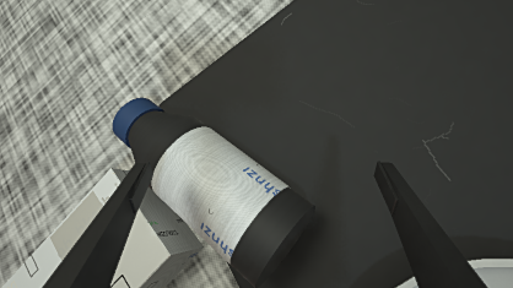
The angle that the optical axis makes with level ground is 69 degrees.
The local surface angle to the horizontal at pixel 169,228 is 90 degrees.
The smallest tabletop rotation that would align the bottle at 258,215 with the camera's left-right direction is 37 degrees.
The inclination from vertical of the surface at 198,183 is 87 degrees.
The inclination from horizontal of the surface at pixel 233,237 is 17 degrees.
